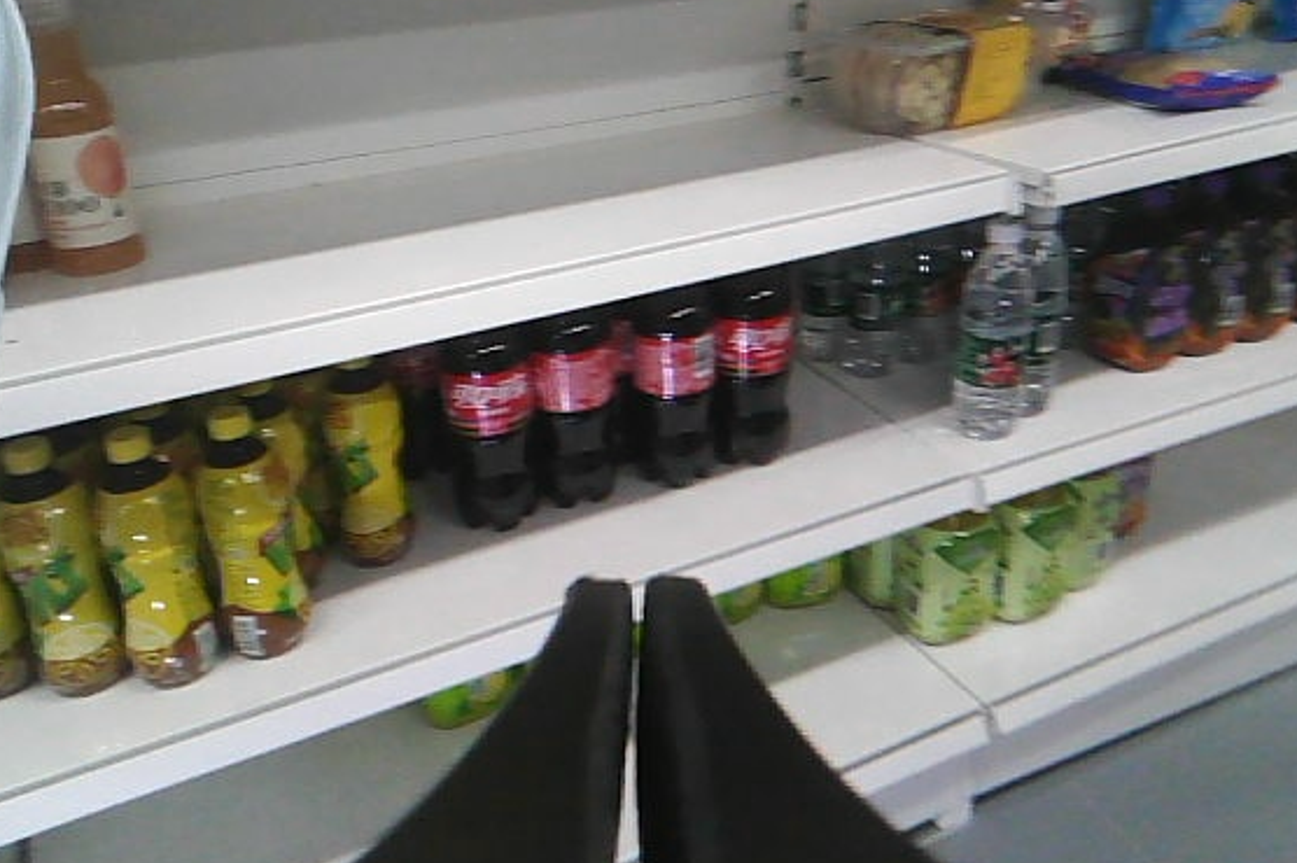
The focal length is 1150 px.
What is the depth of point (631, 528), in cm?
104.4
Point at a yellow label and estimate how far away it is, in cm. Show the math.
Location: (362, 423)
Opposite edges: (336, 465), (398, 457)
Size in the image = √((398 - 336)² + (465 - 457)²) = 63 px
Real size ≈ 5.2 cm
Depth = focal length × real size / size in the image = 1150 × 5.2 / 63 = 94.9 cm
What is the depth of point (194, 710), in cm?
84.9
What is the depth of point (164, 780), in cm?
82.2
